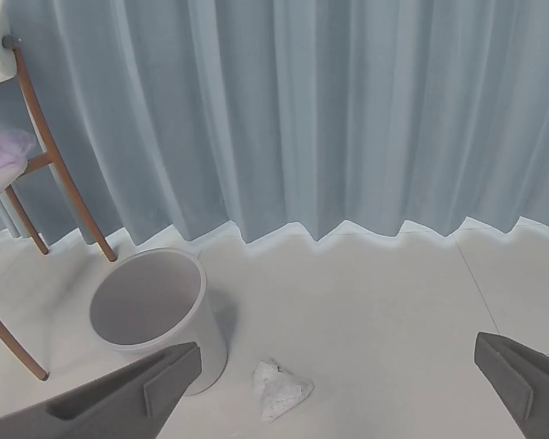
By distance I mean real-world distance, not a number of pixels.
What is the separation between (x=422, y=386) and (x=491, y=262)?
40.0 centimetres

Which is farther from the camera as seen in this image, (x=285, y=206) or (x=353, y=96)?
(x=285, y=206)

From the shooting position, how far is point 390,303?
2.162 ft

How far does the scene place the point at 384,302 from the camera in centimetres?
66.5

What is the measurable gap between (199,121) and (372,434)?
794mm

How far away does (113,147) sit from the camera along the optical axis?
760 millimetres

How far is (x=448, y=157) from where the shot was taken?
2.149 feet

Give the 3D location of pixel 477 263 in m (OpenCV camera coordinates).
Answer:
(0.529, 0.125, 0.679)

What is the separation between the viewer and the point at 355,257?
791 millimetres

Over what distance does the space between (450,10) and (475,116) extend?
9.70 inches

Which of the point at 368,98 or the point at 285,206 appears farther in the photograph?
the point at 285,206

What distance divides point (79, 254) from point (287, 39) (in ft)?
3.141

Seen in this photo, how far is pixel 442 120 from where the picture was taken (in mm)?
607

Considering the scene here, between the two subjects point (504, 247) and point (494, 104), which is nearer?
point (494, 104)

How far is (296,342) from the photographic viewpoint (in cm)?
63.5

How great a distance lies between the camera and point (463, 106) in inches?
22.25

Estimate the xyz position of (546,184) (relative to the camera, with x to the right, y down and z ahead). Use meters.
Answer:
(0.744, -0.087, 0.614)

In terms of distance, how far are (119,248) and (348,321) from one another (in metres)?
0.772

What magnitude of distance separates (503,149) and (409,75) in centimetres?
32.8

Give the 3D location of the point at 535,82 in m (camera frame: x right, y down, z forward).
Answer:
(0.579, -0.310, 0.475)

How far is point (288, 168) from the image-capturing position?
80.9 centimetres
